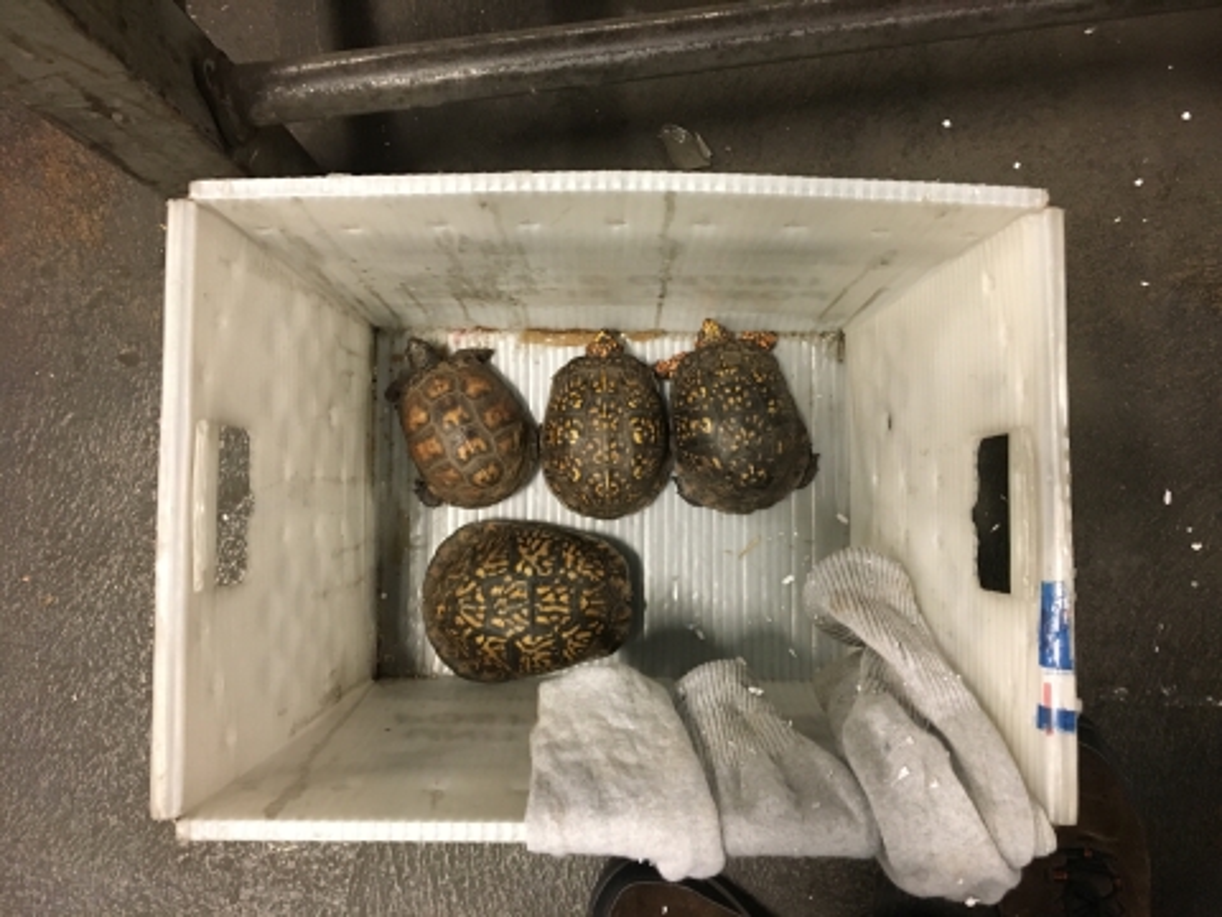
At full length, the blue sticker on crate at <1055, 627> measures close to 4 cm.
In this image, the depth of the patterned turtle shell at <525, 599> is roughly 66 cm.
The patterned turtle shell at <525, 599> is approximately 10 cm in width.
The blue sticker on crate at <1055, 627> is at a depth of 47 cm.
